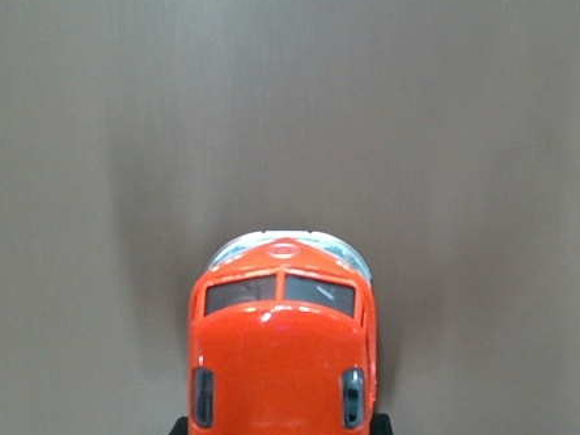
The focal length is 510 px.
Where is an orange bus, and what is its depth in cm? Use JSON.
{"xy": [280, 303], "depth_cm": 11.9}
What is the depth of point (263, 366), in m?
0.12
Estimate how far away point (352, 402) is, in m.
0.12
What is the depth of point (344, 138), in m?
0.16
